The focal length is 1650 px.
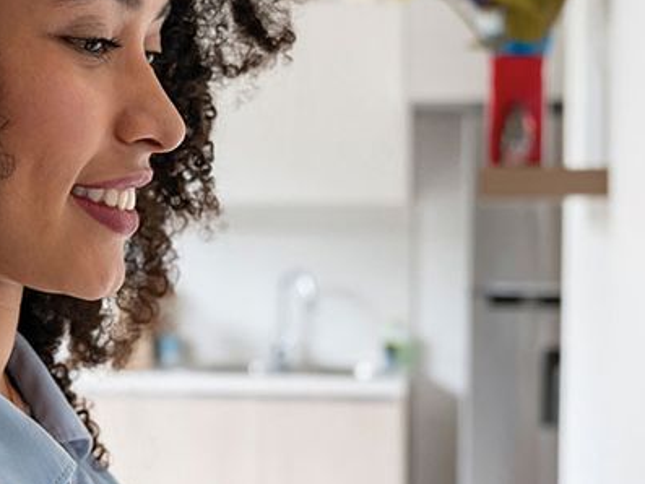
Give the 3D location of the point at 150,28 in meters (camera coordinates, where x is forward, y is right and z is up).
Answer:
(1.01, -0.11, 0.13)

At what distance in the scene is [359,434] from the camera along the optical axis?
5487 mm

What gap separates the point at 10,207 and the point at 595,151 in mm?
2016

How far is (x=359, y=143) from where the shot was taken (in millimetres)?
5846

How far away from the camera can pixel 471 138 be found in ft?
19.1

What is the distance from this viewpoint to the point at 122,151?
0.99 m

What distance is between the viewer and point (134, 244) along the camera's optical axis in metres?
1.41

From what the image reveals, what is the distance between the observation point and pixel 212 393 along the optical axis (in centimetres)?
557

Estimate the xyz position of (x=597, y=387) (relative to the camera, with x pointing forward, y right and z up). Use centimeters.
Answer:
(294, 48, -26)

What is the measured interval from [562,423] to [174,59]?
2985 mm

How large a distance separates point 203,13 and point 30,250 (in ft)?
1.38

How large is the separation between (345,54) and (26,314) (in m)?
4.60

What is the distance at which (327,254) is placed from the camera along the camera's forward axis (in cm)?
629

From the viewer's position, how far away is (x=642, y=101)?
214cm

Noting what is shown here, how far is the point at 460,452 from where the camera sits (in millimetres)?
5652

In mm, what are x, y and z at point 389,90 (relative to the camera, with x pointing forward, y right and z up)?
(5812, 226, 523)
